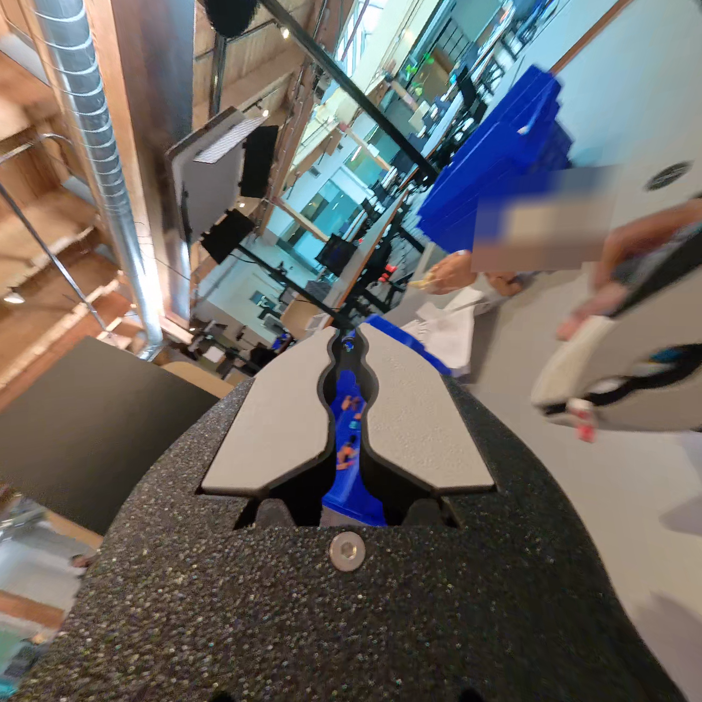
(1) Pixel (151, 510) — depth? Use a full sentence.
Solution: Pixel (151, 510) is at a depth of 0.059 m.
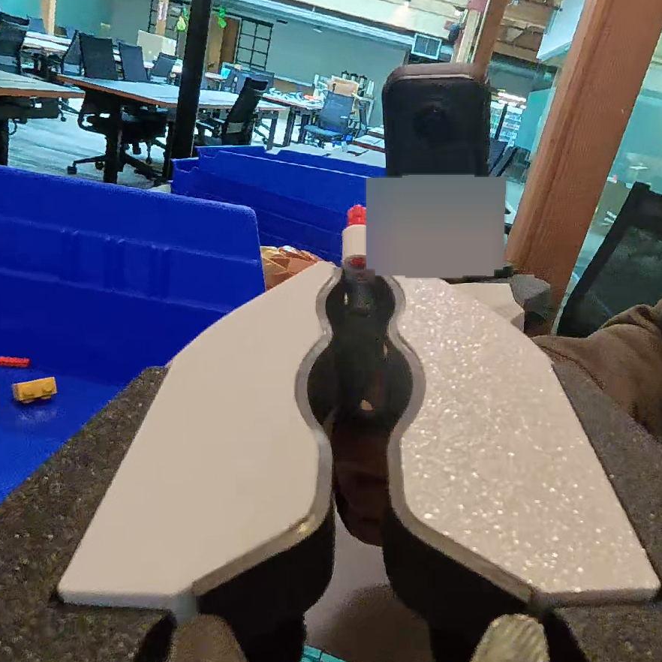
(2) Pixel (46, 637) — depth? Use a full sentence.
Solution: Pixel (46, 637) is at a depth of 0.062 m.
